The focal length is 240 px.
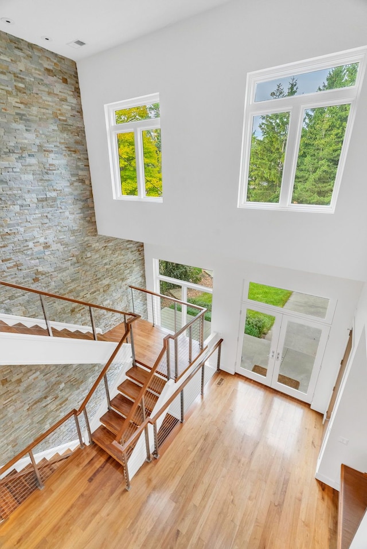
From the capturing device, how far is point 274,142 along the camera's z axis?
3082mm

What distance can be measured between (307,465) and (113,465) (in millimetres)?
2974

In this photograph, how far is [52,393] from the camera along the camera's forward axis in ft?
14.5

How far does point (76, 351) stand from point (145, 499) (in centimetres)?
224

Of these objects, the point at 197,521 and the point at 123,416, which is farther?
the point at 123,416

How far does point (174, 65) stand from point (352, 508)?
596cm

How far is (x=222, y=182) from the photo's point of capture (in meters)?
3.28

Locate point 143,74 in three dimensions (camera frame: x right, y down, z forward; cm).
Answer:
(-57, -288, 349)

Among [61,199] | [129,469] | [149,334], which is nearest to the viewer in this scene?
[129,469]

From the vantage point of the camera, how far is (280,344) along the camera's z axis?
16.4ft

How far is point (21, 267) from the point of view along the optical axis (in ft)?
12.4

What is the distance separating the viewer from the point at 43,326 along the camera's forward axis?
156 inches

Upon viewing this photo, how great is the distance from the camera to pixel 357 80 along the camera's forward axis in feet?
8.24

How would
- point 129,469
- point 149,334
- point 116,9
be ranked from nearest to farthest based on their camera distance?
point 116,9, point 129,469, point 149,334

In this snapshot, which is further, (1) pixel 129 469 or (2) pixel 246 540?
(1) pixel 129 469

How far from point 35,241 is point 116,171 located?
5.99 ft

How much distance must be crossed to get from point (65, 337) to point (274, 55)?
4.55 metres

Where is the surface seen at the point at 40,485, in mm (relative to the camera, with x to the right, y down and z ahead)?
(-1862, 2742, 3156)

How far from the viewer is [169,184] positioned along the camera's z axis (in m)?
3.69

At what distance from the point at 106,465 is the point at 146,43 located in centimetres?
601

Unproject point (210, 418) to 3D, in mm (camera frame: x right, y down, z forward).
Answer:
(496, 2685, 4516)

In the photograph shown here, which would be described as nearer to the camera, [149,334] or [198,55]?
[198,55]

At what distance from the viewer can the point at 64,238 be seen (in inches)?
170
